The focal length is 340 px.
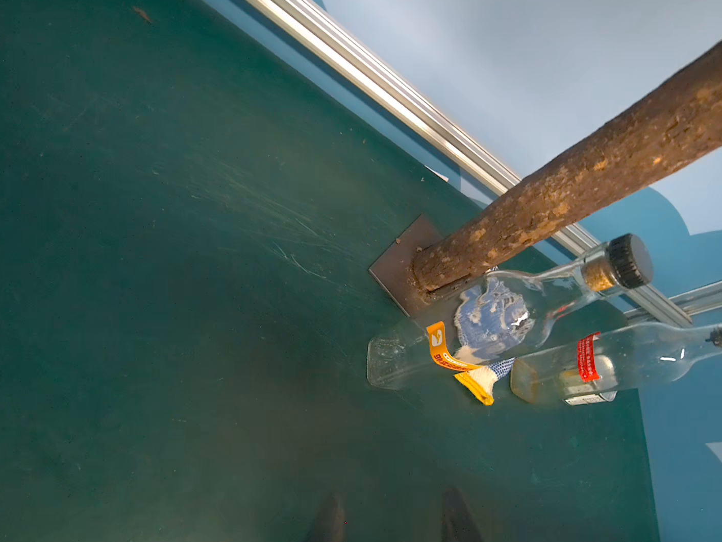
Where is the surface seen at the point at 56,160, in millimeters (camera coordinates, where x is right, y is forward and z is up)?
(-249, 316, 84)

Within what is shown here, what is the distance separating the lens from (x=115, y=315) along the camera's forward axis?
29.0cm

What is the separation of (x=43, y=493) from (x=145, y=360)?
0.310 feet

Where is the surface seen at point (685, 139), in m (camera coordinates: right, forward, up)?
(0.208, 0.209, 0.079)

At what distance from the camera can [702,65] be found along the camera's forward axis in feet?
0.66

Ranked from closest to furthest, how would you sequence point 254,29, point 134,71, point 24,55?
point 24,55, point 134,71, point 254,29

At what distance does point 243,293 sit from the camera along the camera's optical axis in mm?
342

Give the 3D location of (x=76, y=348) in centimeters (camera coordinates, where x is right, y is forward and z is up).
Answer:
(-21.1, 27.1, -5.5)

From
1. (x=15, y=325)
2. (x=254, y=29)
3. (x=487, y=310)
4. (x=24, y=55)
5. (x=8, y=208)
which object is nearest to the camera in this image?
(x=487, y=310)

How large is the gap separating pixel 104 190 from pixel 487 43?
0.43 meters

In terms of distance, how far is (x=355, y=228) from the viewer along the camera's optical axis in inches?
17.16

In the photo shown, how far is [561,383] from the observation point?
0.41m

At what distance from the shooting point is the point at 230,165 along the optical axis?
15.28 inches

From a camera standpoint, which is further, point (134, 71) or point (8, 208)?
point (134, 71)

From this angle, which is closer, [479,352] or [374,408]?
[479,352]

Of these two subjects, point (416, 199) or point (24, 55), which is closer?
point (24, 55)

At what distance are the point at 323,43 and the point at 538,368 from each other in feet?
1.52

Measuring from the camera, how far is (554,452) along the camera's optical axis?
1.496 ft

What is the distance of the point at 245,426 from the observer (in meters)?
0.30

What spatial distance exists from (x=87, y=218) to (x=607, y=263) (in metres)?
0.39

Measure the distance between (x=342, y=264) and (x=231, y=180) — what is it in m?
0.14

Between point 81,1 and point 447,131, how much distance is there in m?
0.40

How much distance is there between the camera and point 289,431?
0.31 meters
